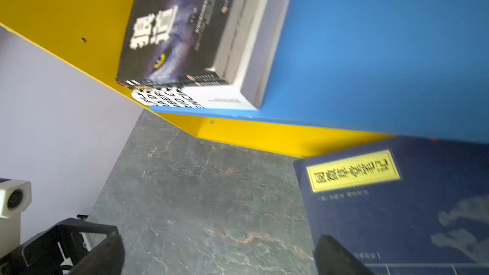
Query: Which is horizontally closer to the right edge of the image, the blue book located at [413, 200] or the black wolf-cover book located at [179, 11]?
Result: the blue book
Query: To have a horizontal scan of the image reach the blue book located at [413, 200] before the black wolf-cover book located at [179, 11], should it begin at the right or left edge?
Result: right
